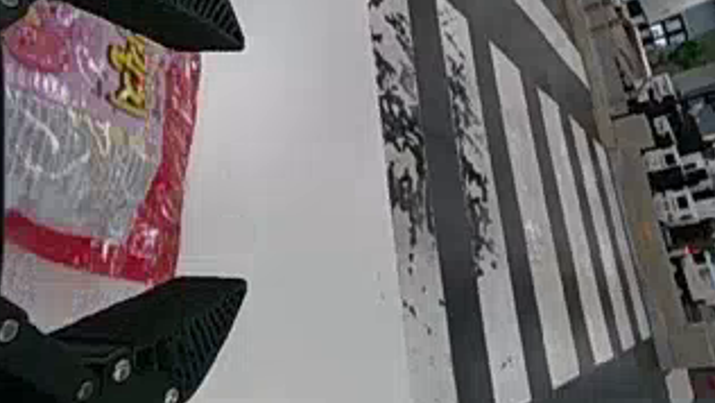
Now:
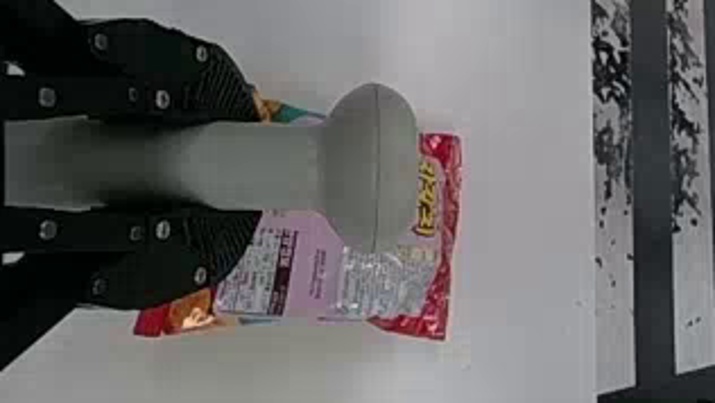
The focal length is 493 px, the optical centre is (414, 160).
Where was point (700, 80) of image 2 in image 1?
[481, 136]
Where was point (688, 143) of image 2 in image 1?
[479, 192]
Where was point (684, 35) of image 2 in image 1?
[463, 96]
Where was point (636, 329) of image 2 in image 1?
[456, 378]
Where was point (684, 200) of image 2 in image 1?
[483, 245]
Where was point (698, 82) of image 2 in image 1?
[479, 138]
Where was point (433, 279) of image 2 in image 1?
[148, 187]
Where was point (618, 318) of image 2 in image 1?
[437, 369]
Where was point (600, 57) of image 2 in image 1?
[392, 109]
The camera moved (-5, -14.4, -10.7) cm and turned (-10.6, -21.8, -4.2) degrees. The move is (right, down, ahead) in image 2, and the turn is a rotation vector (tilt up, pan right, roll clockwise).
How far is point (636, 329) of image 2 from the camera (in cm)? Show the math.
Same point in image 1: (456, 378)
Lens distortion: small
With the camera's turn undone = (456, 378) rotated by (10.6, 21.8, 4.2) degrees = (638, 301)
Parallax in y = 301 − 329 = -28 px
Pixels from centre = 301 − 160 = 141 px
Depth = (focal length × move down − pixels from centre × move ahead) / parallax = (493 × (-14.4) − 141 × (-10.7)) / (-28) = (-7099.2 − (-1508.7)) / (-28) = -5590.5 / (-28) = 199.7 cm
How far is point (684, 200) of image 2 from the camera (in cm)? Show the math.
Same point in image 1: (483, 245)
Lens distortion: small
With the camera's turn undone = (483, 245) rotated by (10.6, 21.8, 4.2) degrees = (689, 170)
Parallax in y = 170 − 200 = -30 px
Pixels from centre = 170 − 160 = 10 px
Depth = (focal length × move down − pixels from centre × move ahead) / parallax = (493 × (-14.4) − 10 × (-10.7)) / (-30) = (-7099.2 − (-107)) / (-30) = -6992.2 / (-30) = 233.1 cm
